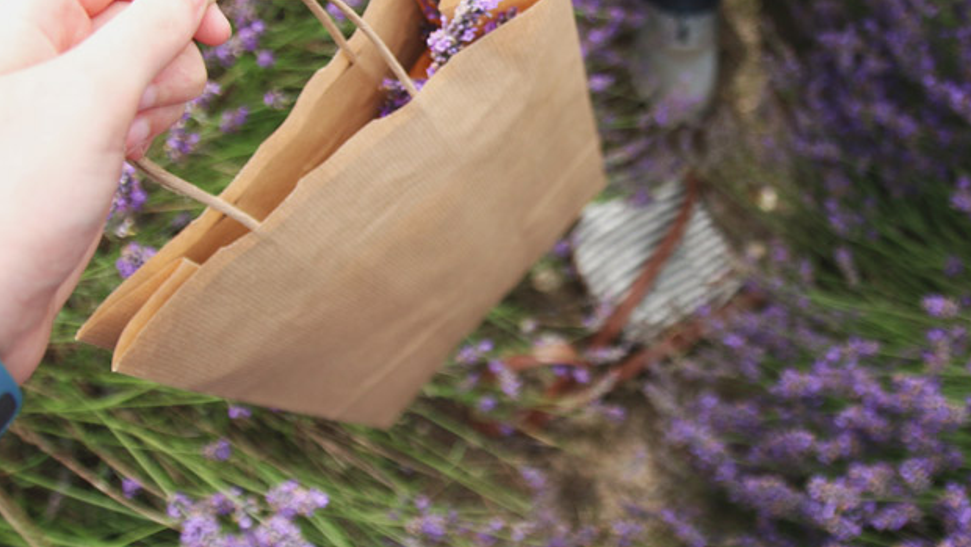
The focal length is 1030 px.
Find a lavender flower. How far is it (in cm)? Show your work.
Position in the image: (248, 527)
Edge pixels: (180, 536), (326, 503)
Size in the image = √((326 − 180)² + (536 − 503)²) = 150 px
Real size ≈ 8.6 cm
Depth = focal length × real size / size in the image = 1030 × 8.6 / 150 = 59.1 cm
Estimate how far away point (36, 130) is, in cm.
43.4
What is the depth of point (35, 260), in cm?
44.1
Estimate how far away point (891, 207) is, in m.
0.891
